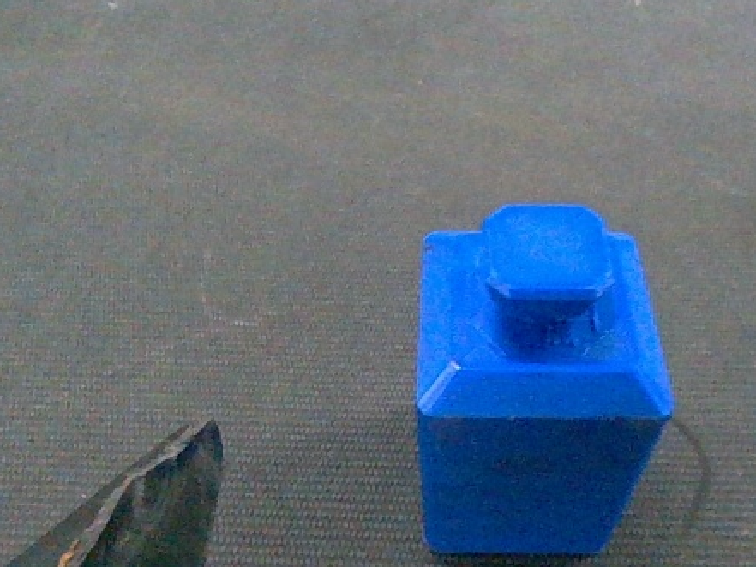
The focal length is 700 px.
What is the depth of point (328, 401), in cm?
19.9
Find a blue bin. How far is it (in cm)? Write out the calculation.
Location: (542, 386)
Opposite edges: (417, 378), (667, 378)
Size in the image = 667 − 417 = 250 px
Actual size ≈ 4.2 cm
Depth = focal length × actual size ÷ size in the image = 700 × 4.2 ÷ 250 = 11.8 cm
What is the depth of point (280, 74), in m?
0.319
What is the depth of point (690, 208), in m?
0.256
